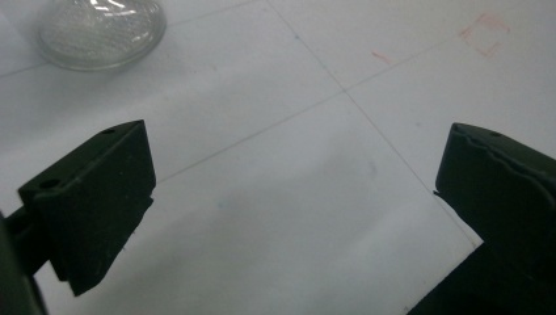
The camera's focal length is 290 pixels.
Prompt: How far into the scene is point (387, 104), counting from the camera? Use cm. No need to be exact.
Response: Its depth is about 17 cm.

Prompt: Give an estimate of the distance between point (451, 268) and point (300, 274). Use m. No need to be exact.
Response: Roughly 0.07 m in a straight line.

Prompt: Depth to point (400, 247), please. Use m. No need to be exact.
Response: 0.13 m.

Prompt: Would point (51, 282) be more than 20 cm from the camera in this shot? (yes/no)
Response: no

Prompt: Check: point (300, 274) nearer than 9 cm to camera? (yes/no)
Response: no

